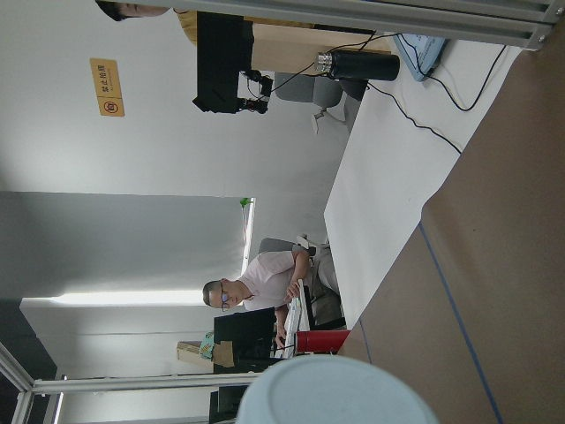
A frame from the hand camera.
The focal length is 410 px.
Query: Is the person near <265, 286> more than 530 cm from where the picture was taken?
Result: no
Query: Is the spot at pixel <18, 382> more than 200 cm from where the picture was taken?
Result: no
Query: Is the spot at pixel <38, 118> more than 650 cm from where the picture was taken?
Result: no
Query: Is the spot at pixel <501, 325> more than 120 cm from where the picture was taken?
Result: no
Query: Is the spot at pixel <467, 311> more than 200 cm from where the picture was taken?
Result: no
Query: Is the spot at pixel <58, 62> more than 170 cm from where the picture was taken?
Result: yes
